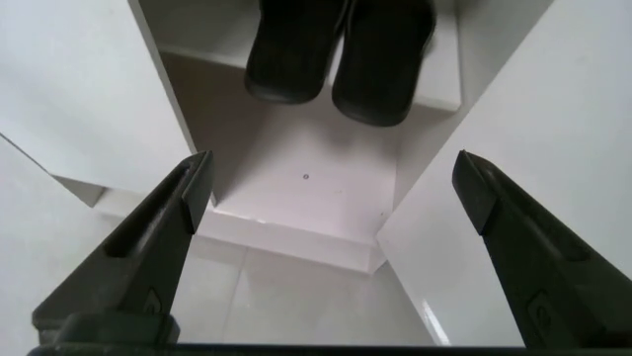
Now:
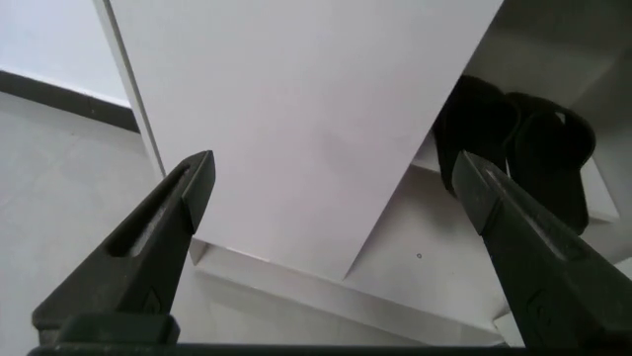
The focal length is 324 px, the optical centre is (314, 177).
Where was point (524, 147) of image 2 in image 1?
[356, 29]
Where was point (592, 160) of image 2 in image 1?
[456, 43]
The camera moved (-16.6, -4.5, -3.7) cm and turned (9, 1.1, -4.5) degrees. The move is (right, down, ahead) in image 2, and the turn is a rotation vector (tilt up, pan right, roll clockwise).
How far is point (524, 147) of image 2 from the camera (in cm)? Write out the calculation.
In image 1: (356, 29)
Lens distortion: small
Without the rotation = (356, 29) rotated by (-9, -1.1, 4.5) degrees = (356, 90)
Disparity in x = 356 − 524 = -168 px
Pixels from centre = 356 − 314 = 42 px
Depth = (focal length × move right − pixels from centre × move ahead) / disparity = (324 × (-16.6) − 42 × (-3.7)) / (-168) = (-5378.4 − (-155.4)) / (-168) = -5223 / (-168) = 31.1 cm
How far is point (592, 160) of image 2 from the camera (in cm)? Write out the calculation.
In image 1: (456, 43)
Lens distortion: small
Without the rotation = (456, 43) rotated by (-9, -1.1, 4.5) degrees = (450, 111)
Disparity in x = 450 − 592 = -142 px
Pixels from centre = 450 − 314 = 136 px
Depth = (focal length × move right − pixels from centre × move ahead) / disparity = (324 × (-16.6) − 136 × (-3.7)) / (-142) = (-5378.4 − (-503.2)) / (-142) = -4875.2 / (-142) = 34.3 cm
